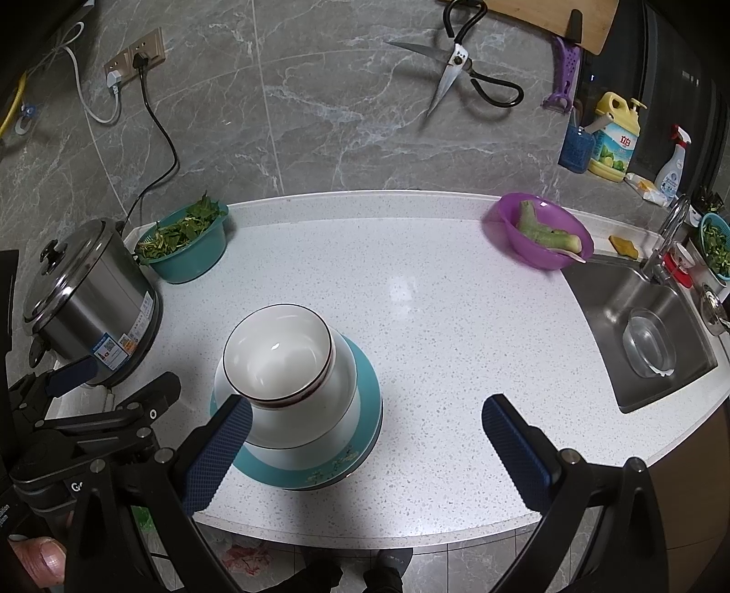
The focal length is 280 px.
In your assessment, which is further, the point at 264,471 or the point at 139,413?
the point at 264,471

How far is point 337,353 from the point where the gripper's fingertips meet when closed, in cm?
15.1

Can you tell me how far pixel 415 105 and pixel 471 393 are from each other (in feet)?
1.511

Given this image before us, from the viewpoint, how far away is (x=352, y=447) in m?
0.264

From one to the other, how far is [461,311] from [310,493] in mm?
324

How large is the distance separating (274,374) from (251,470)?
0.382 ft

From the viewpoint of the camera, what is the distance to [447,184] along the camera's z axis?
1.636 feet

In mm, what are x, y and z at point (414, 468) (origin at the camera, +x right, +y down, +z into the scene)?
(55, 171, 276)

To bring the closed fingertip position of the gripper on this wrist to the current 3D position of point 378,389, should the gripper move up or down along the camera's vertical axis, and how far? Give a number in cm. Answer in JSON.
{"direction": "down", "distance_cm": 4.5}

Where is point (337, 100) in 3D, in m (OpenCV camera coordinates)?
(-0.046, -0.360, 0.366)

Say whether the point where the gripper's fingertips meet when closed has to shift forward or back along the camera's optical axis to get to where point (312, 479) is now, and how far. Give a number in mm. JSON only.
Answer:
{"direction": "forward", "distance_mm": 115}

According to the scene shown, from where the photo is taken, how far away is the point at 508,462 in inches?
3.07

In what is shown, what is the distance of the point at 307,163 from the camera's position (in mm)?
465

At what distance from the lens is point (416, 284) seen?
43.8 cm

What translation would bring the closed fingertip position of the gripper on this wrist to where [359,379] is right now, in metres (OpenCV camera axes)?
(-0.008, 0.036, 0.180)

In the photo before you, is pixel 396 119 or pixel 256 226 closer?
pixel 396 119

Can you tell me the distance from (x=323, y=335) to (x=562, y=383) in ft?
1.115

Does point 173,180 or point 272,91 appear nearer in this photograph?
point 272,91

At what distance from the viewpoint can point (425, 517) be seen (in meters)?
0.239

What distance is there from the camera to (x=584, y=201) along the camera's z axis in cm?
48.1

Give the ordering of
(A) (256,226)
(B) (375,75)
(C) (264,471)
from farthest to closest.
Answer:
1. (A) (256,226)
2. (B) (375,75)
3. (C) (264,471)

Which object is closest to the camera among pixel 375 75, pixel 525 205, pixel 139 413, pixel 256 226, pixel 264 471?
pixel 139 413

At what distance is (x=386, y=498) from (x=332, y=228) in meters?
0.475

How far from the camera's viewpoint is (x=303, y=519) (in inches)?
9.58

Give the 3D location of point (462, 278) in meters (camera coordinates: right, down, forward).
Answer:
(0.163, -0.061, 0.445)

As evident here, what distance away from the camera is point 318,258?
48.5 cm

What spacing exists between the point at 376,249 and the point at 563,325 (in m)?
0.359
